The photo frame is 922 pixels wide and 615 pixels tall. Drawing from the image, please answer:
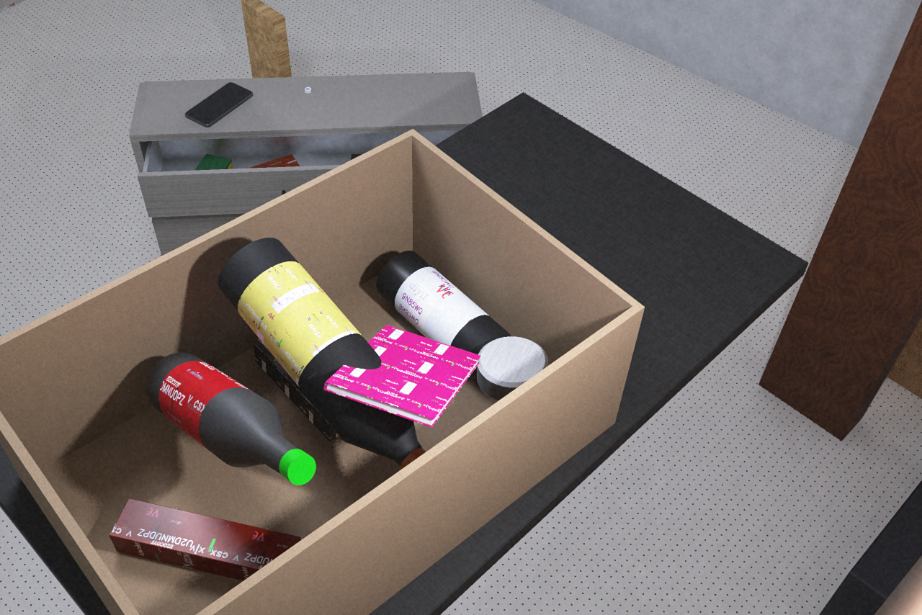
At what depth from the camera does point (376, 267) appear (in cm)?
137.6

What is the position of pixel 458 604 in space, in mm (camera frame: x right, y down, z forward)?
(-5, 625, 2062)

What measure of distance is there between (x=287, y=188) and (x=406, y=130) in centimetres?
27.6

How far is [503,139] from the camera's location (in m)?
1.606

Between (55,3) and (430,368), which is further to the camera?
(55,3)

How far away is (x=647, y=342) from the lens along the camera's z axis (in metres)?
1.326

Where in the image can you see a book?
[407, 376]

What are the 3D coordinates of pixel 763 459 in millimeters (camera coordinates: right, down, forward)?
(720, 360, 2328)

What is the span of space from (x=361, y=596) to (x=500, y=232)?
46.2 cm

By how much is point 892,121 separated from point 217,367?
131.9 centimetres

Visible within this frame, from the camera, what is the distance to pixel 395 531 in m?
0.975

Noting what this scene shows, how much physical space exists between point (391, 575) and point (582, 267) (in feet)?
1.304

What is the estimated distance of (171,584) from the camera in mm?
1070

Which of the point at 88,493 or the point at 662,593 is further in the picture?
the point at 662,593

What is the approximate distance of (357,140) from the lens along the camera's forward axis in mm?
2159

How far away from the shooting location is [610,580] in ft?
6.917

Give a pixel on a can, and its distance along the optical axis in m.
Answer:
[508,365], 1.156 m

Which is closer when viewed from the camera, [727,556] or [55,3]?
[727,556]

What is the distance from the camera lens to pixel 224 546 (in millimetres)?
1062
